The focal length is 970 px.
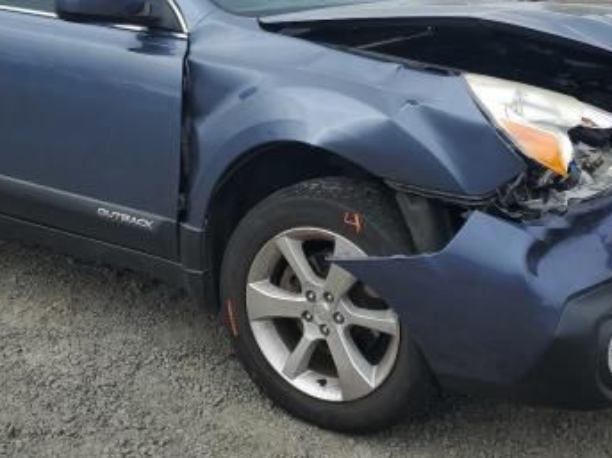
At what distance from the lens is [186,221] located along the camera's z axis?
3.17 m

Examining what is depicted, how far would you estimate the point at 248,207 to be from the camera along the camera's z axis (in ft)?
10.7

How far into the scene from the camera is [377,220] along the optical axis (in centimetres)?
277

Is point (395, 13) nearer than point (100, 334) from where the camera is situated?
Yes

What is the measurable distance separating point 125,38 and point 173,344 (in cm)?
117

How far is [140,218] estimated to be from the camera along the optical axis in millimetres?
3272

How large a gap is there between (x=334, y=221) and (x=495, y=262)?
19.5 inches

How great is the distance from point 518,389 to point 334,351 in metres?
0.56

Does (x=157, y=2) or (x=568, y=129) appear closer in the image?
(x=568, y=129)

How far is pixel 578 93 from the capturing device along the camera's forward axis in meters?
2.94

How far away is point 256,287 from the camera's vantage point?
3036 mm

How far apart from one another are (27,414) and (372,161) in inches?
54.4

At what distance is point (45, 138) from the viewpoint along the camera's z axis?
11.2 ft

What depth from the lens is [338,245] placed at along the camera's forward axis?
112 inches

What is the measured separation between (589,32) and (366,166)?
0.72m

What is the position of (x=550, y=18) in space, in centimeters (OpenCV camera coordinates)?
(70, -60, 282)

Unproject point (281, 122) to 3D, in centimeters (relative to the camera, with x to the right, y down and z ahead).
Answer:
(-7, -32, 288)

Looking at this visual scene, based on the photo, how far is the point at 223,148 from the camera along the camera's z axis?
301cm

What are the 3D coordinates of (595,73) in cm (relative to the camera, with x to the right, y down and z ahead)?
(86, -46, 295)

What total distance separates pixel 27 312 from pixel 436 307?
1.92 metres
